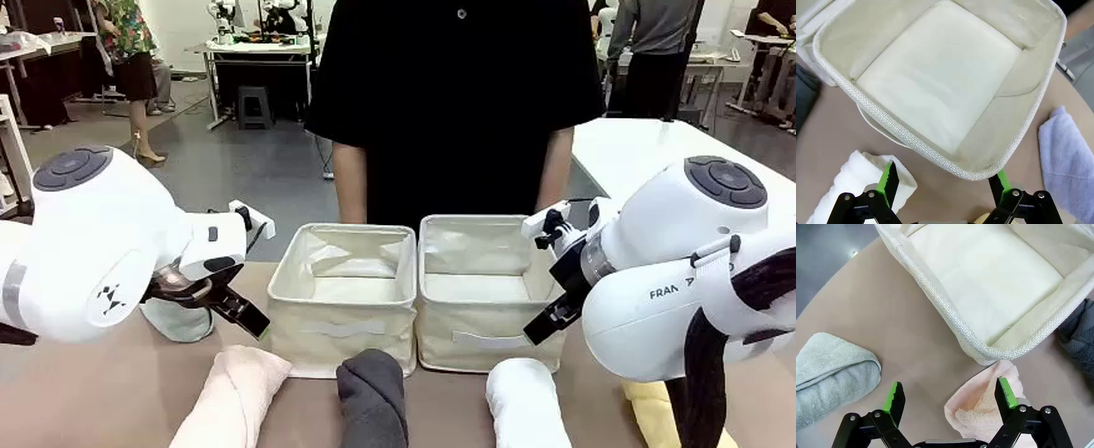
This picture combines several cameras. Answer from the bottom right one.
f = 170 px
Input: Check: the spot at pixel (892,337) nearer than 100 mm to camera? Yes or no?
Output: no
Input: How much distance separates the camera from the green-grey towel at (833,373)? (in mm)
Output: That's 171 mm.
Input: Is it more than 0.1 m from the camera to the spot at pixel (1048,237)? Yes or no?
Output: yes
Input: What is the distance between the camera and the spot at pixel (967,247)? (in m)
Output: That's 0.256 m.
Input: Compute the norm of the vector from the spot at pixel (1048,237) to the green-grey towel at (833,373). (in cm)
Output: Close to 35.2 cm.
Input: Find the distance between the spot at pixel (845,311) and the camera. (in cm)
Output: Approximately 28.3 cm.
